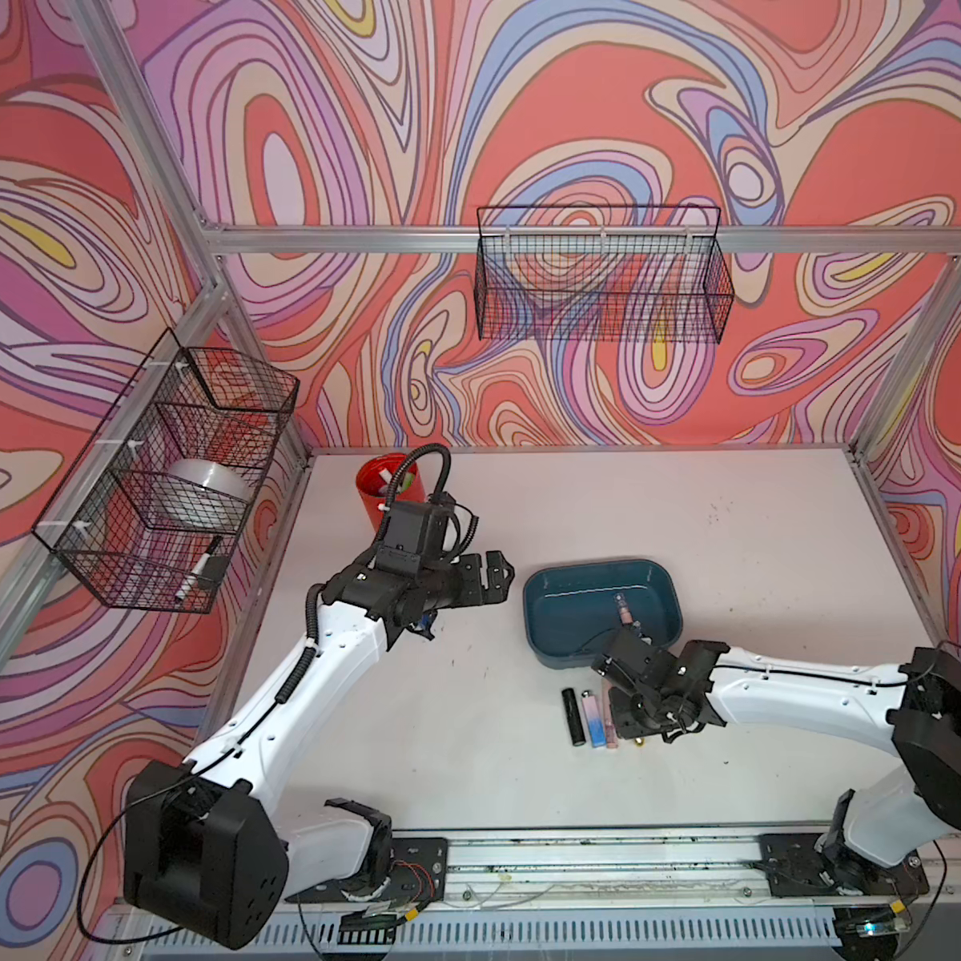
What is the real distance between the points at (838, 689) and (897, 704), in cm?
4.9
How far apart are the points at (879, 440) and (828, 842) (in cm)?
83.8
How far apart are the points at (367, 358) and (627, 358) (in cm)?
48.9
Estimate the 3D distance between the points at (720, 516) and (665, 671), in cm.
51.7
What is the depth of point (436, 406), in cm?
118.4
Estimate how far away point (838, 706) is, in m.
0.49
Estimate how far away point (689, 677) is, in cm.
61.8
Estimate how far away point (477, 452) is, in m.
1.26
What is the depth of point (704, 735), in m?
0.86
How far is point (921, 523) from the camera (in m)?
1.08
